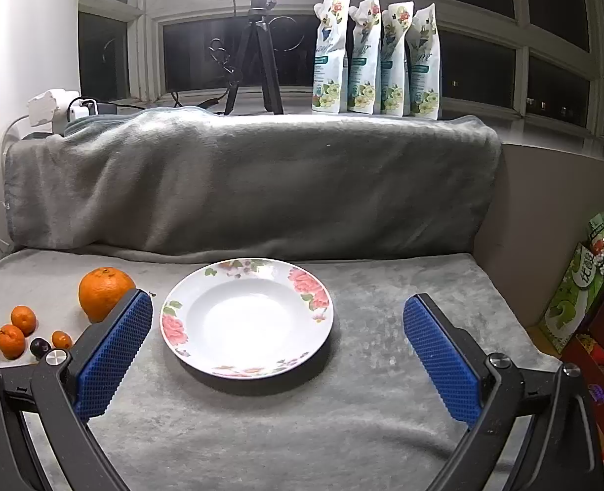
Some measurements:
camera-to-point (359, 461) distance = 190 millimeters.
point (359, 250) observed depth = 438 millimeters.
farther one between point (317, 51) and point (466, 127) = Point (317, 51).
